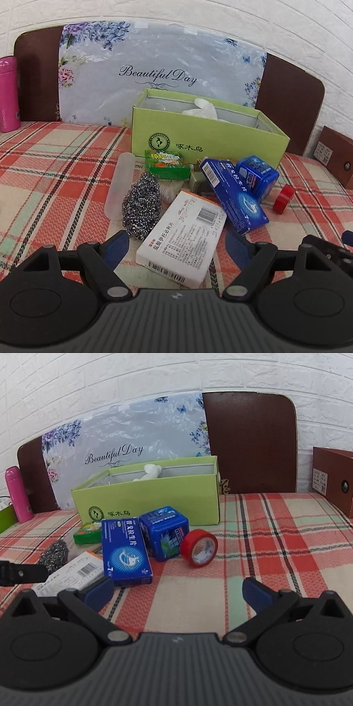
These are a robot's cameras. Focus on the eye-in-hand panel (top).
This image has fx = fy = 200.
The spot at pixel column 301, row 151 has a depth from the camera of 0.514 metres.
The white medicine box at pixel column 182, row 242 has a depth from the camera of 0.188 metres.
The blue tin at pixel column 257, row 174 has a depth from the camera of 0.265 metres.
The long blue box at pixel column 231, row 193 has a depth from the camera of 0.234 metres.
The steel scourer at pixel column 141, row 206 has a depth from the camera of 0.203 metres.
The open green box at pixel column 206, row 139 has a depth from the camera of 0.321 metres.
